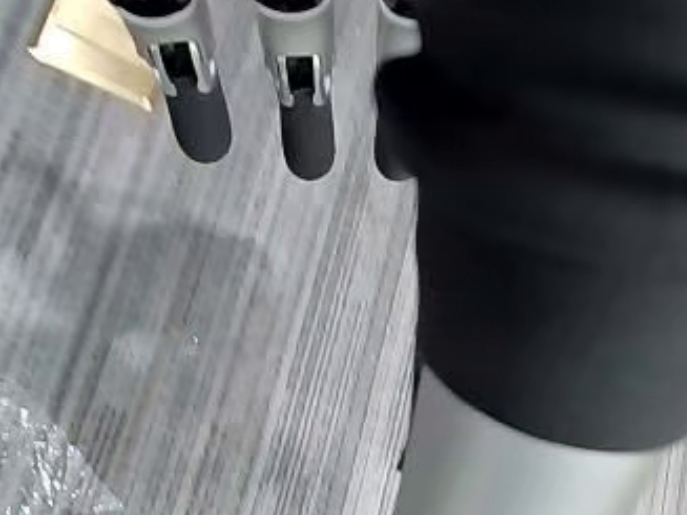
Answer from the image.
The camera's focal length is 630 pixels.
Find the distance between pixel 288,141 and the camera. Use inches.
roughly 8.2in
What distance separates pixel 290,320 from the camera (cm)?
roughly 65.9cm
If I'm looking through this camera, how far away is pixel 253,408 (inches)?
roughly 24.8in
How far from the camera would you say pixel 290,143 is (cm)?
roughly 20.9cm
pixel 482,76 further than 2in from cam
yes
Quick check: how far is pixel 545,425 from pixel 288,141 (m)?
roughly 0.141m
